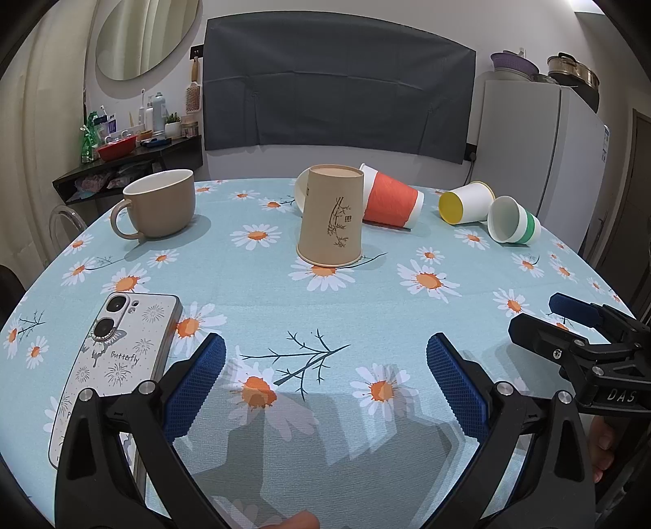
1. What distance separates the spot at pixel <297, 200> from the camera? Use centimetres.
approx. 32.2 cm
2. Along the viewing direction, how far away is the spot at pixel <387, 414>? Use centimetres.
approx. 12.3 cm
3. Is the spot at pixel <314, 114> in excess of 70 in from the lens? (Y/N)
N
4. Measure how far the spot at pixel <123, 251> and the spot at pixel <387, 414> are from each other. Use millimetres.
approx. 325 mm
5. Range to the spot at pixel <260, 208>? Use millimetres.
approx. 352 mm
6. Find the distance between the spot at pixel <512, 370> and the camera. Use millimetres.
approx. 141 mm
